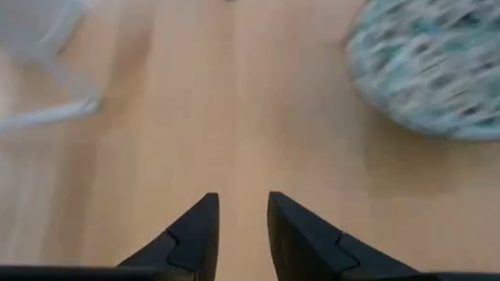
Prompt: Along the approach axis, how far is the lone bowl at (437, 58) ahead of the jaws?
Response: The lone bowl at (437, 58) is 12.5 cm ahead.

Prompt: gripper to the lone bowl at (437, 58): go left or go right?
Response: Hmm, right.

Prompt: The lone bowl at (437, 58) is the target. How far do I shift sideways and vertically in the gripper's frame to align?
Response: You'd move 14.6 cm right and 4.6 cm up.

